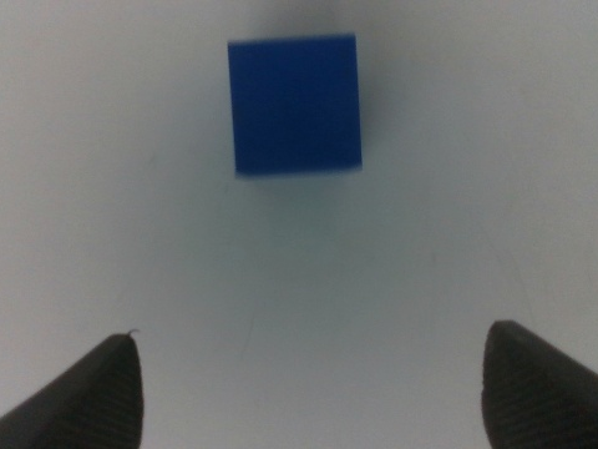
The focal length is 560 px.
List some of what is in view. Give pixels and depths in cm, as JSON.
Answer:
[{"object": "blue cube", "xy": [294, 102], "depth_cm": 21.6}]

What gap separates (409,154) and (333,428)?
0.460 feet

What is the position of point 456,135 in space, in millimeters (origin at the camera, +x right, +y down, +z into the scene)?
(75, -42, 267)

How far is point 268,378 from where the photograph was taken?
10.98 inches

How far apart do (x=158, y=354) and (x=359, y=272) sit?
10.7 cm

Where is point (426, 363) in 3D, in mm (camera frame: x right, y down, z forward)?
(63, 68, 277)

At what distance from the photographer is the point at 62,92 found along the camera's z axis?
0.27 meters

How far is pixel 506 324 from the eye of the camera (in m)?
0.12

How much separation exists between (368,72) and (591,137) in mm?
109

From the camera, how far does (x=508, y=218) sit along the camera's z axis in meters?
0.27

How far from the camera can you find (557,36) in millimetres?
263

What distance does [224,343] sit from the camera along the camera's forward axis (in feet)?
0.91

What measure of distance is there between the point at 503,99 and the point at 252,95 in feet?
0.41

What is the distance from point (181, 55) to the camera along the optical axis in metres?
0.27

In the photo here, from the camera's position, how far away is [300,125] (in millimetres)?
217
